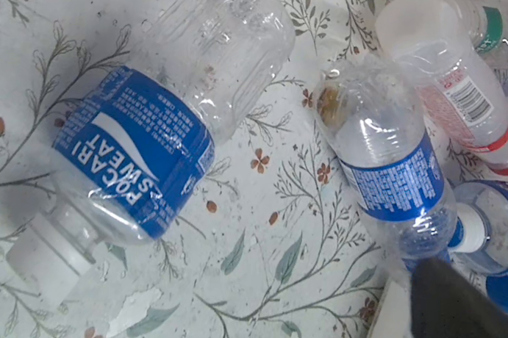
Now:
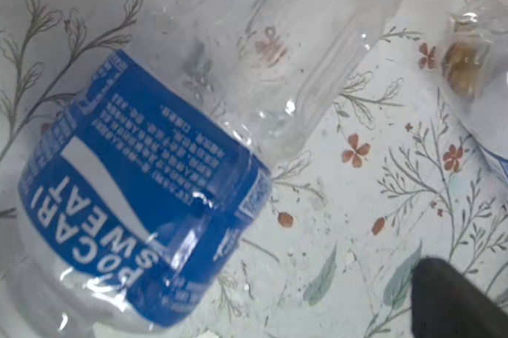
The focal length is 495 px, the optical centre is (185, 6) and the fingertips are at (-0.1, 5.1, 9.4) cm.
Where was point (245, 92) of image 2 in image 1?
[195, 102]
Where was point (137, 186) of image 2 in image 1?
[143, 139]
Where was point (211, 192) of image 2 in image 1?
[184, 147]
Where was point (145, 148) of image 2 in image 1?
[147, 117]
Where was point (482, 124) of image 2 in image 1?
[343, 144]
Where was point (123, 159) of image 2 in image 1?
[134, 123]
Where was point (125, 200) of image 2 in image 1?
[135, 147]
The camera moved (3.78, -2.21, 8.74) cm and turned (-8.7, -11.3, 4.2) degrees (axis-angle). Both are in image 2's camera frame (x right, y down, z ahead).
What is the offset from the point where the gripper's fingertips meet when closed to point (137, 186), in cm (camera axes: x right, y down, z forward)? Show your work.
In image 1: (143, 139)
Lens distortion: small
Corrected for the turn = (143, 139) rotated by (8.7, 11.3, -4.2) degrees = (248, 60)
Disparity in y = 60 - 186 = -126 px
Pixels from centre = 60 - 6 = 54 px
Depth = (focal length × move down - pixels from centre × move ahead) / disparity = (495 × (-2.21) - 54 × 8.74) / (-126) = (-1093.95 - 471.96) / (-126) = -1565.91 / (-126) = 12.4 cm
Right of the camera ≈ -1.2 cm
Down from the camera ≈ 4.2 cm
From the fingertips = (right, down, depth) - fingertips = (-1.2, 4.2, 12.4) - (-0.1, 5.1, 9.4) = (-1.1, -0.9, 3.0) cm
Between the fingers? no
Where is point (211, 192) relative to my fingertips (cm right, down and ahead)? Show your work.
In image 1: (184, 147)
Lens distortion: small
Corrected for the turn = (184, 147) rotated by (8.7, 11.3, -4.2) degrees = (289, 67)
Disparity in y = 67 - 192 = -125 px
Pixels from centre = 67 - 6 = 61 px
Depth = (focal length × move down - pixels from centre × move ahead) / disparity = (495 × (-2.21) - 61 × 8.74) / (-125) = (-1093.95 - 533.14) / (-125) = -1627.09 / (-125) = 13.0 cm
Right of the camera ≈ 0.7 cm
Down from the camera ≈ 4.6 cm
From the fingertips = (right, down, depth) - fingertips = (0.7, 4.6, 13.0) - (-0.1, 5.1, 9.4) = (0.8, -0.5, 3.6) cm
Between the fingers? no
